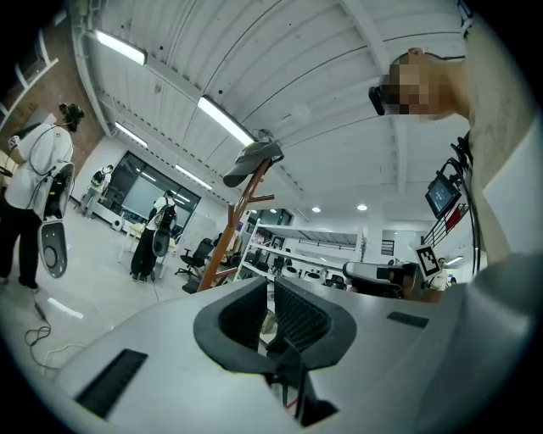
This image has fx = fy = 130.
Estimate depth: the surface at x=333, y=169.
~195 cm.
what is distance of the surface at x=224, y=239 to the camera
~39 cm.
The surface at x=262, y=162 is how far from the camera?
~48 cm.
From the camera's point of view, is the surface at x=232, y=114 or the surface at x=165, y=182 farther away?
The surface at x=165, y=182.
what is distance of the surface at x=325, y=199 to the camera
~286 cm.
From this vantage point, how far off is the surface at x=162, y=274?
~203 cm.
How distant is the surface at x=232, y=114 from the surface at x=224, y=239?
~202 cm.
